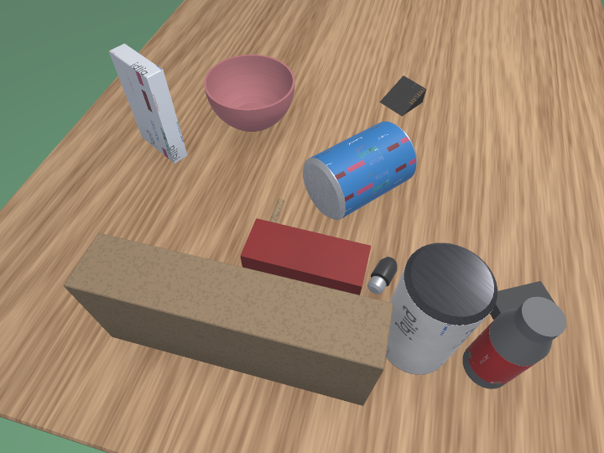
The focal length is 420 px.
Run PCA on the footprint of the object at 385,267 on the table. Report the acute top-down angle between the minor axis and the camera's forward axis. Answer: 58°
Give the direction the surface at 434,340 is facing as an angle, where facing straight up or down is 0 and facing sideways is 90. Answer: 90°
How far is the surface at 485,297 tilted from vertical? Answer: 90°
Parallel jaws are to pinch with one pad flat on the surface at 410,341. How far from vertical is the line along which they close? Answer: 90°
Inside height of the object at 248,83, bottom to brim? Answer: 2 in
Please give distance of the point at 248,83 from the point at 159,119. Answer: 6 in
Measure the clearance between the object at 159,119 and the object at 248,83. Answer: 2 in
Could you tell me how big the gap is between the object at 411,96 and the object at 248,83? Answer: 5 in
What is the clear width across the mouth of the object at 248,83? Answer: 4 in
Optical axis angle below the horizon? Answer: 55°
